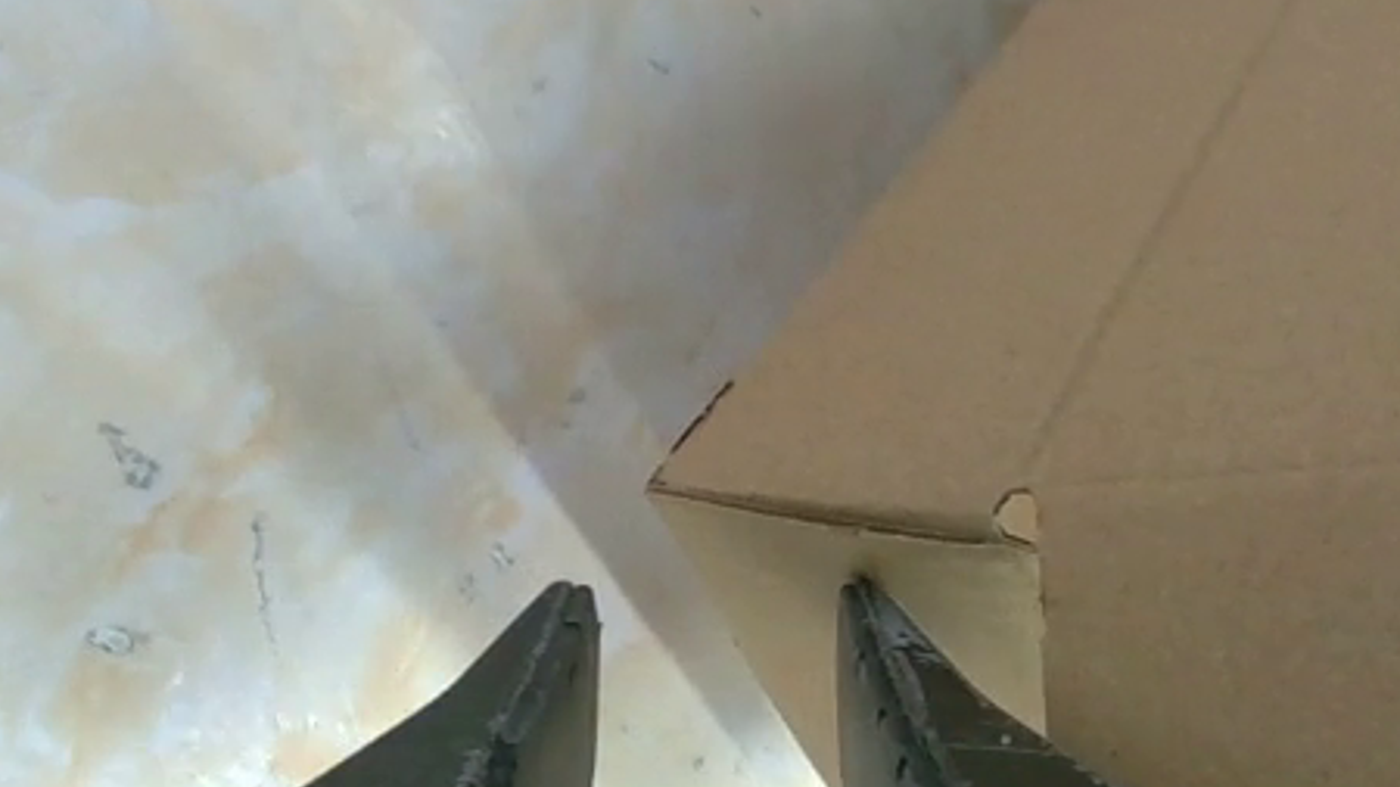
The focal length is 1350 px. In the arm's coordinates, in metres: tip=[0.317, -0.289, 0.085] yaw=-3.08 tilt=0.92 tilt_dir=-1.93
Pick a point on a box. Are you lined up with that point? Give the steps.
Box: at (1376, 387)
Going straight down, the gripper lands at: (497, 548)
Error right in the picture ≈ 0.038 m
Error up in the picture ≈ 0.027 m
Picture right, in the arm's axes = (cos(yaw), sin(yaw)) = (cos(-3.08), sin(-3.08)) = (-0.998, -0.062)
Picture up, in the arm's axes = (-sin(yaw), cos(yaw)) = (0.062, -0.998)
Move = error right × picture right + error up × picture up = 0.038 × (-0.998, -0.062) + 0.027 × (0.062, -0.998) = (-0.036, -0.029) m
Target = tip + move = (0.317, -0.289) + (-0.036, -0.029) = (0.281, -0.318) m
Distance to move = √((-0.036)² + (-0.029)²) = 0.046 m
Lined up (within 0.02 m)? 0.046 ≥ 0.02, so no
